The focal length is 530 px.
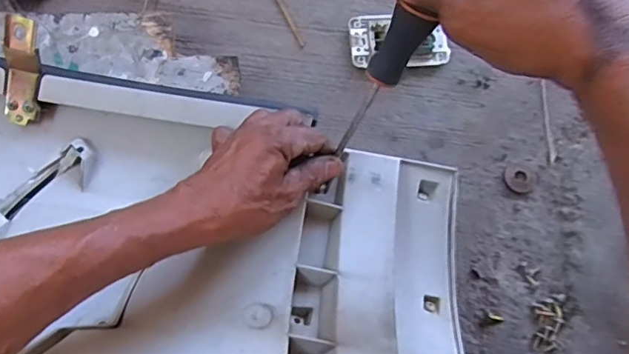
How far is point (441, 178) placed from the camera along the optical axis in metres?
0.491

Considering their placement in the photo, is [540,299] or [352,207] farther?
[540,299]

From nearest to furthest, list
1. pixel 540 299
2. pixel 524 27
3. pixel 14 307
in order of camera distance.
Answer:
pixel 524 27
pixel 14 307
pixel 540 299

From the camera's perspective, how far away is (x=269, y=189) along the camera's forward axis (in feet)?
1.231

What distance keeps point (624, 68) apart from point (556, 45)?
0.029 metres

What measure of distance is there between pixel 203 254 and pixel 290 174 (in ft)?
0.330

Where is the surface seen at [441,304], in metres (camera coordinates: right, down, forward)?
(0.105, 0.107, 0.464)

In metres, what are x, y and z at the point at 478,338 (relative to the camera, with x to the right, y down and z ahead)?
(0.163, 0.162, 0.562)

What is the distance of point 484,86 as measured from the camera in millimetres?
626

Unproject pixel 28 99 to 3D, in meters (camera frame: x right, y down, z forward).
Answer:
(-0.244, -0.066, 0.427)

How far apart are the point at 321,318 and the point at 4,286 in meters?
0.232

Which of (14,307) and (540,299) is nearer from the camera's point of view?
(14,307)

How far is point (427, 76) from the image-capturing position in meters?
0.623

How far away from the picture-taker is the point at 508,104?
24.48 inches

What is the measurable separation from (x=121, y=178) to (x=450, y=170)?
0.964 ft

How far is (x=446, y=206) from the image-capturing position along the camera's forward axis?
491 mm

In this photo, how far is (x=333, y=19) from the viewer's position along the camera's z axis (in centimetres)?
62.4

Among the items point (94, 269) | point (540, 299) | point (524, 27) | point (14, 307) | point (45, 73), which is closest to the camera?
point (524, 27)

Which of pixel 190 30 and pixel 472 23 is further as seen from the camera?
pixel 190 30

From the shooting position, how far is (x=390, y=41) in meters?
0.358

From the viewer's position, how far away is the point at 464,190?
59.4 centimetres

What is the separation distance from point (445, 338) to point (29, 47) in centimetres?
41.2

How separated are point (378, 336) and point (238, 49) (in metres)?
0.361
